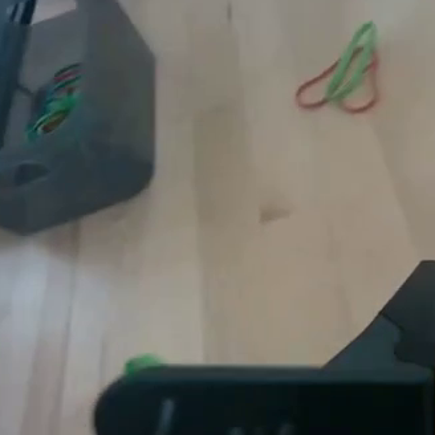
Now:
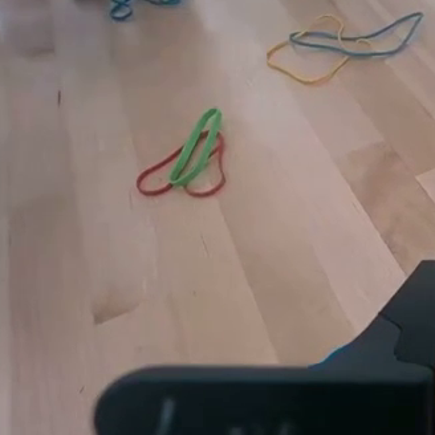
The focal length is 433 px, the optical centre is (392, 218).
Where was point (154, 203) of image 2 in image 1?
[311, 116]
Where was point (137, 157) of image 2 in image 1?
[297, 71]
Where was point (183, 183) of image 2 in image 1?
[338, 98]
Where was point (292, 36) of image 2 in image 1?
out of view
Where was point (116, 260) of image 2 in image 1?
[278, 168]
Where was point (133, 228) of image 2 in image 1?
[293, 139]
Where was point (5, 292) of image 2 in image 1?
[192, 187]
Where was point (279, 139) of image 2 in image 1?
[433, 58]
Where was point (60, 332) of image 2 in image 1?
[234, 227]
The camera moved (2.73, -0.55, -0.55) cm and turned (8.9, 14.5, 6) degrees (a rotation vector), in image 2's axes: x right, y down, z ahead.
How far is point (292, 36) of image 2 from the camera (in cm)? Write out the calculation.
In image 1: out of view, so can't triangulate
Depth ≈ 44.5 cm
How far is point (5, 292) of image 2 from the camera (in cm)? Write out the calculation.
In image 1: (192, 187)
Lens distortion: too large to triangulate
Depth ≈ 27.8 cm
